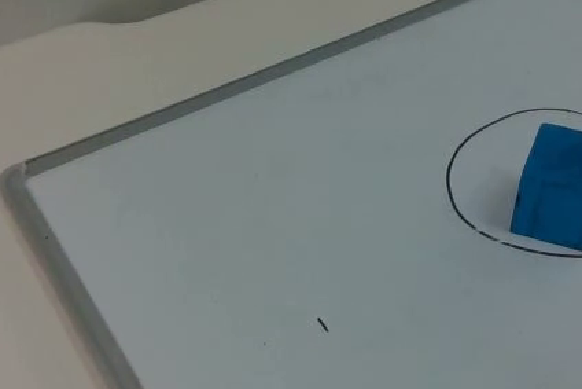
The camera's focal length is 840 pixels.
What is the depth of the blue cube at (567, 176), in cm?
49.7
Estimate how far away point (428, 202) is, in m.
0.547
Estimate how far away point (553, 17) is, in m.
0.681
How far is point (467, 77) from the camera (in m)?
0.633
